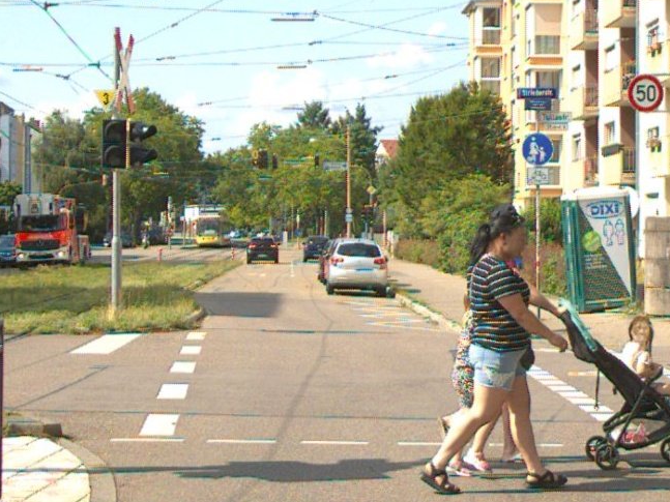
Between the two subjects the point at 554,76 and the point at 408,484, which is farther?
the point at 554,76

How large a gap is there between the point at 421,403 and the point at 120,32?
12.9 meters

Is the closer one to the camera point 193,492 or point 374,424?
point 193,492

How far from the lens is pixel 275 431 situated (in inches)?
512

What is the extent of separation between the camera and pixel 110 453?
11755mm

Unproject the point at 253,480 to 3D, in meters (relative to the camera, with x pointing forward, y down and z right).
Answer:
(10.22, 1.33, -0.49)

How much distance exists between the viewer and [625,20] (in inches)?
2323

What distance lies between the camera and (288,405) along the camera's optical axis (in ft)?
49.6

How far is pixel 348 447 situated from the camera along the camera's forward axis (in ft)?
39.2

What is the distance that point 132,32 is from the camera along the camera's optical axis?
88.8ft

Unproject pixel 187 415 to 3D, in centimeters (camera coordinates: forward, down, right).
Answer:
(1428, 132, -124)

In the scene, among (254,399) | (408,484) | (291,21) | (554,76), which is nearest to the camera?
(408,484)

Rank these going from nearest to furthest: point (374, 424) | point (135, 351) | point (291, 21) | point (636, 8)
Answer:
point (374, 424) → point (135, 351) → point (291, 21) → point (636, 8)

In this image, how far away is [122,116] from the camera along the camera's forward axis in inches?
1067

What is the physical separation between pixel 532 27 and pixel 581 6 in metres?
5.53

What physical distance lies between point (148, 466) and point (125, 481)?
29.8 inches

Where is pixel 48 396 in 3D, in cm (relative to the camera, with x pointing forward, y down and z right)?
(1579, 129, -266)

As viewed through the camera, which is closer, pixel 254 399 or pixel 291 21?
pixel 254 399

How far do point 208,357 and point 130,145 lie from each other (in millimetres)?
6703

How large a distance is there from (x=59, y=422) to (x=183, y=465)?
6.02 feet

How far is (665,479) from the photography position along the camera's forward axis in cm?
1029

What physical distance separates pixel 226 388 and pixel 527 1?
60.1 meters

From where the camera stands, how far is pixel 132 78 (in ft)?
88.7
